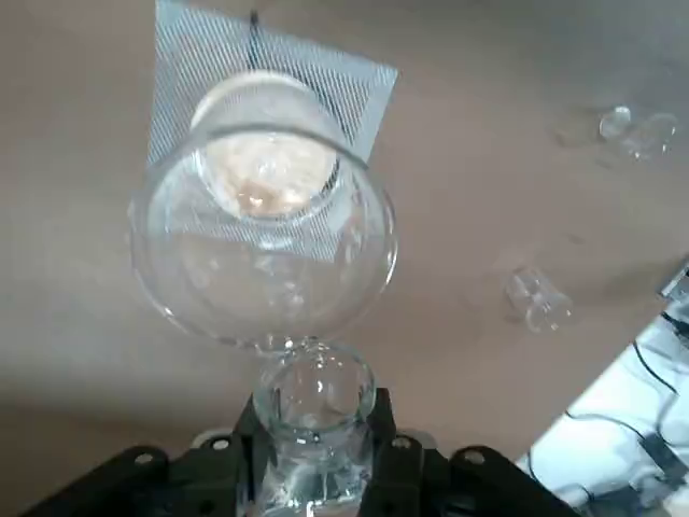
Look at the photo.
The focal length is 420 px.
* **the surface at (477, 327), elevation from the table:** 0.0 centimeters
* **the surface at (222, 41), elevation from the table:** 13.6 centimeters
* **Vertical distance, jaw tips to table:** 27.1 centimeters
